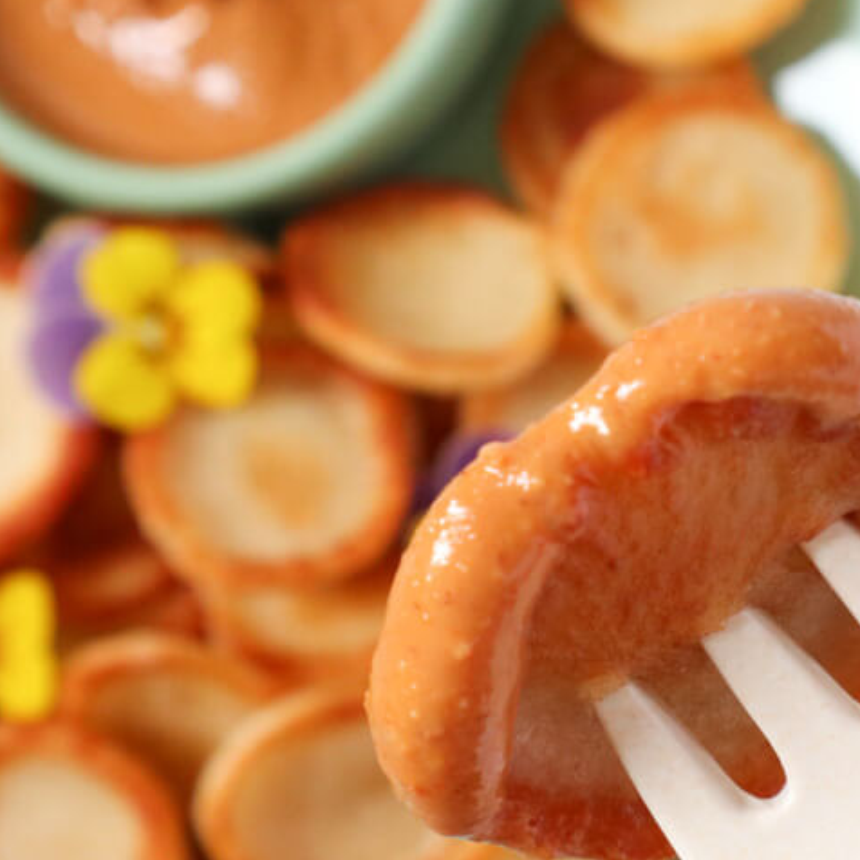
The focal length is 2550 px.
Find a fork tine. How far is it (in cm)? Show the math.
Pixel: (669, 765)
Edge pixels: (609, 694), (718, 824)
Span in pixels = sqrt((718 - 609)^2 + (824 - 694)^2) = 170 px
Physical span ≈ 1.0 cm
Depth = focal length * physical span / span in pixels = 2550 * 1.0 / 170 = 15.0 cm
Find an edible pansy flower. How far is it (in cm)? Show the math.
Pixel: (140, 326)
Edge pixels: (31, 293), (253, 358)
Span in pixels = sqrt((253 - 31)^2 + (358 - 293)^2) = 231 px
Physical span ≈ 2.3 cm
Depth = focal length * physical span / span in pixels = 2550 * 2.3 / 231 = 25.4 cm
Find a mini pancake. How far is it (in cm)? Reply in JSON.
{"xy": [660, 559], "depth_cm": 15.2}
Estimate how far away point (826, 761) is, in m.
0.157
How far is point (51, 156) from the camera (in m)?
0.245
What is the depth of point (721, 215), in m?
0.248
